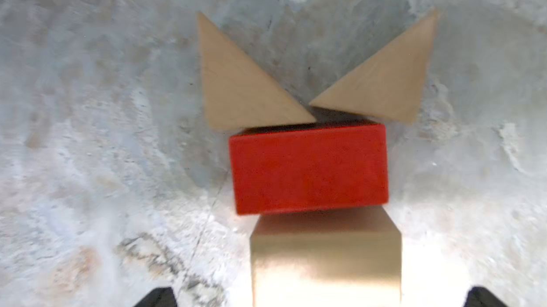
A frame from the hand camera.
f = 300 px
[request] The red block at column 308, row 165 — how wide is it in reality? Round it.
[reply] around 3 cm
[request] how far apart the red block at column 308, row 165 and the tan block at column 324, row 258
Round it.
[reply] around 4 cm
